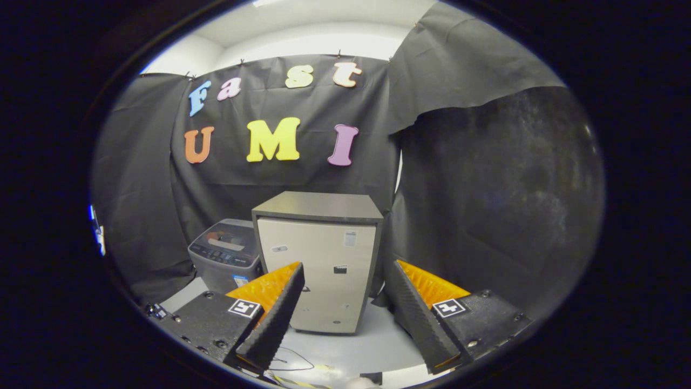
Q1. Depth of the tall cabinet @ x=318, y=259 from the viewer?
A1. approx. 474 millimeters

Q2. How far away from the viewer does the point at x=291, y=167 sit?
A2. approx. 1056 millimeters

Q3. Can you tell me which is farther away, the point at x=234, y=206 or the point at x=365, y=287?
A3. the point at x=234, y=206

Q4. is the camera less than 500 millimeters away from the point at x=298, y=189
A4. nope

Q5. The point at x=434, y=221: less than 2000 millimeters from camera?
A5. yep

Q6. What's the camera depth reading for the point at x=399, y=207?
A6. approx. 984 millimeters

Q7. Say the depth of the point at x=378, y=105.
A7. approx. 1006 millimeters

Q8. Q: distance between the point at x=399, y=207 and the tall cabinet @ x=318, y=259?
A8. approx. 647 millimeters

